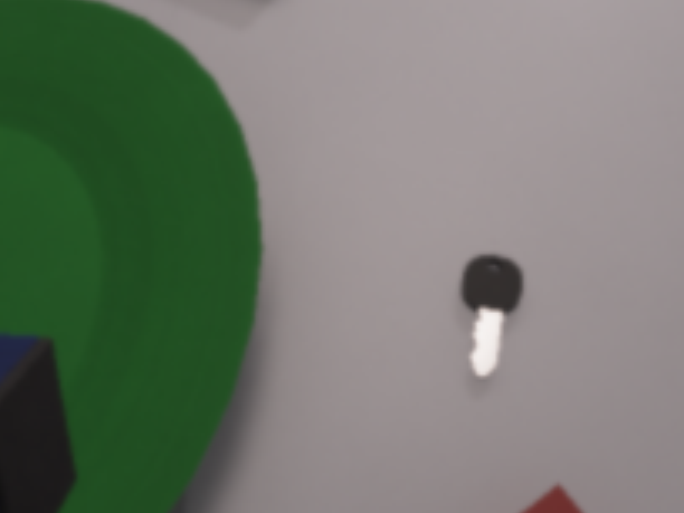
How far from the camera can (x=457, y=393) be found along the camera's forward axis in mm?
211

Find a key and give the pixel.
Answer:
(491, 303)

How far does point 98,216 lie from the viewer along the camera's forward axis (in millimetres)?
243

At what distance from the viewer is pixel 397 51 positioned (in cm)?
27.2

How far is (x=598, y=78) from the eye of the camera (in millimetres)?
261

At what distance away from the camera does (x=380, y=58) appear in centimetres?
27.1

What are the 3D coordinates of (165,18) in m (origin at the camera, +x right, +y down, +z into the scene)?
(-0.069, -0.093, 0.290)

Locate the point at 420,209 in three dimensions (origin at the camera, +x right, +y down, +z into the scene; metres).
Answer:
(0.024, -0.015, 0.240)

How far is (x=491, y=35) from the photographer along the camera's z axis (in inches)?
10.78

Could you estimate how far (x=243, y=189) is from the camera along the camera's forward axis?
0.732 ft

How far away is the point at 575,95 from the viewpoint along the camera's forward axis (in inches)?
10.17
